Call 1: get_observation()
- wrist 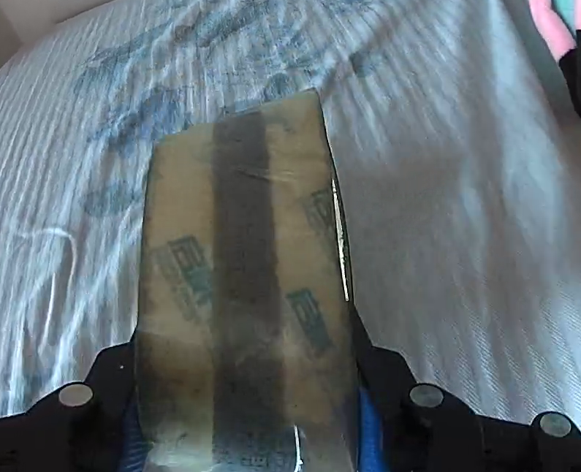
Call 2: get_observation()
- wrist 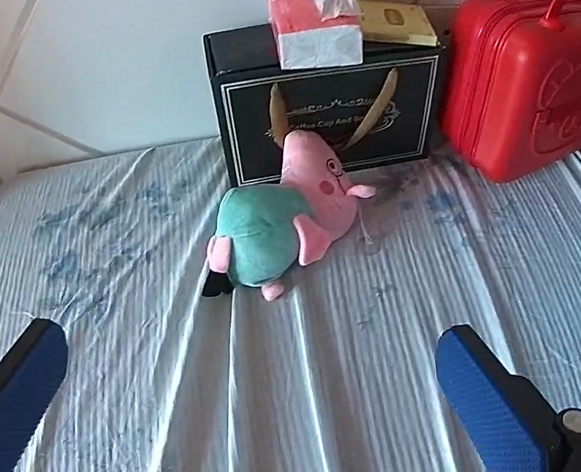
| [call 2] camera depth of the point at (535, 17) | 41.9 cm |
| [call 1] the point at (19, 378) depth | 15.5 cm |
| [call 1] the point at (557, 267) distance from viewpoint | 13.7 cm |
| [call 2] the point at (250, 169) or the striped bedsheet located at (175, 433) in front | the striped bedsheet located at (175, 433) |
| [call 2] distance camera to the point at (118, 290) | 50.2 cm |
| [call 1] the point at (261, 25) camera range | 26.0 cm |
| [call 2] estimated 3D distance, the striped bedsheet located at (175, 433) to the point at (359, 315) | 22.7 cm |
